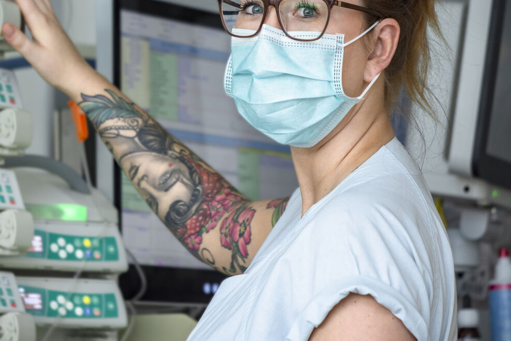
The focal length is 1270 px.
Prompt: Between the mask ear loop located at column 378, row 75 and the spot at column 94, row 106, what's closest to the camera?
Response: It's the mask ear loop located at column 378, row 75.

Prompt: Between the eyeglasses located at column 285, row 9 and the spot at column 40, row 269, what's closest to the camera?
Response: It's the eyeglasses located at column 285, row 9.

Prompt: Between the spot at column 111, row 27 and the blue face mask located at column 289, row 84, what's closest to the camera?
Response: It's the blue face mask located at column 289, row 84.

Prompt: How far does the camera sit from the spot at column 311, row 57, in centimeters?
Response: Roughly 110.1cm from the viewpoint.

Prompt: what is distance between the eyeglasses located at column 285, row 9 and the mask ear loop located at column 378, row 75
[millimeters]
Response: The distance is about 102mm.

